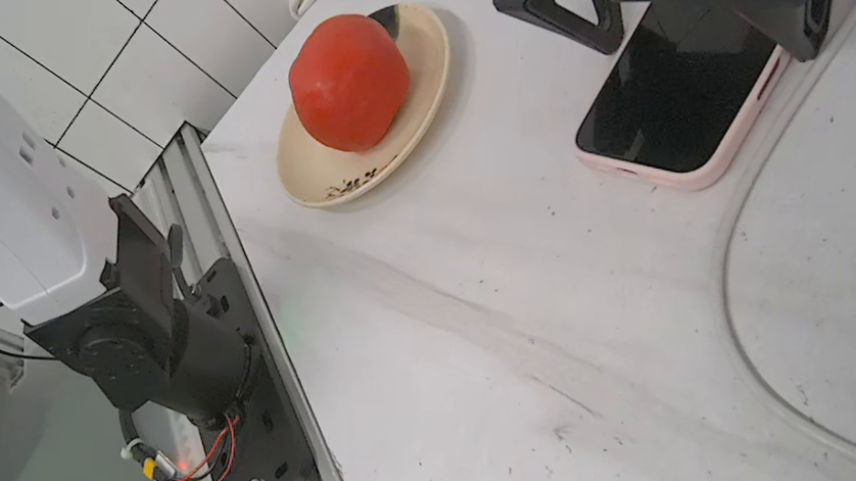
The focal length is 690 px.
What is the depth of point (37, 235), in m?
0.32
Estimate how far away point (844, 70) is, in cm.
28.3
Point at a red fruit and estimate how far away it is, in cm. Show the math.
Pixel: (350, 69)
Endpoints: (298, 54), (399, 111)
Apparent size = sqrt((399 - 298)**2 + (111 - 54)**2) = 116 px
Real size ~ 7.3 cm
Distance from the camera = focal length * real size / apparent size = 690 * 7.3 / 116 = 43.4 cm
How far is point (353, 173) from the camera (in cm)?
47.5
